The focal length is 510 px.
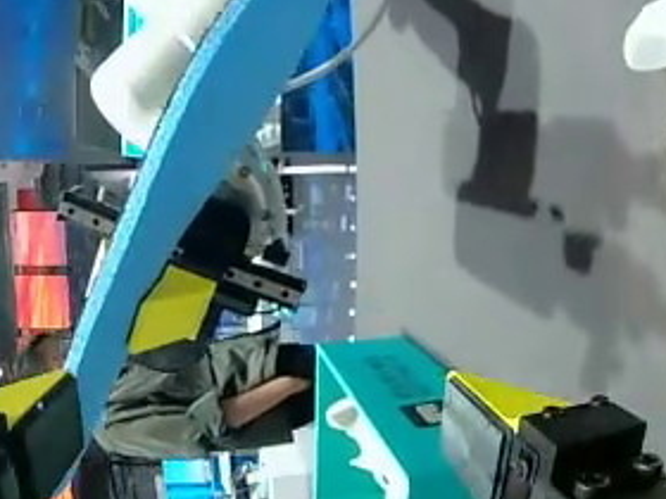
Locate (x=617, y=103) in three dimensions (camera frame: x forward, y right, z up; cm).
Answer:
(32.1, 21.5, 10.2)

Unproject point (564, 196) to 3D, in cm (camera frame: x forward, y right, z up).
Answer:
(39.8, 19.9, 4.2)

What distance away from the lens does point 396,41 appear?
2.416 feet

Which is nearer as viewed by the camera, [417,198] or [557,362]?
[557,362]

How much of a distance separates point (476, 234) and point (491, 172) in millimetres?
75

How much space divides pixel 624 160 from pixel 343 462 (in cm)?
63.1

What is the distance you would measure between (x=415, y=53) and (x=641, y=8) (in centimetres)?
42.1

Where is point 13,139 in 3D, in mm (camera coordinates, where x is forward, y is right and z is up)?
(2205, -1666, 552)

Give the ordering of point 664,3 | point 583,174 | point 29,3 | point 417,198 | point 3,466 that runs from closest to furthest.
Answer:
point 3,466 → point 664,3 → point 583,174 → point 417,198 → point 29,3

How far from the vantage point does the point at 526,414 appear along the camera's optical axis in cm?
8.3

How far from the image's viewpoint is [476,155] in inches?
21.22

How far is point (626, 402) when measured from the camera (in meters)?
0.324

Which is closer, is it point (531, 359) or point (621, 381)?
point (621, 381)

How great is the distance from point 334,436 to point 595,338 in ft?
1.623

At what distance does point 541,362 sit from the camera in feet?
1.435

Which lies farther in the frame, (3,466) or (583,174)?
(583,174)

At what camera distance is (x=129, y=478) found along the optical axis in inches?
226.66

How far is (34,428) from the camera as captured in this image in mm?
76

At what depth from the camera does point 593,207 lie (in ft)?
1.189

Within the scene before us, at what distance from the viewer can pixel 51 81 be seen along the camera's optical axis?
220.4cm

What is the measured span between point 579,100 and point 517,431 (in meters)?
0.362

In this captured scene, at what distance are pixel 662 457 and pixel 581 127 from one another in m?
0.263

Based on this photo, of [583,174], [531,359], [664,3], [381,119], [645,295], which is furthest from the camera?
[381,119]
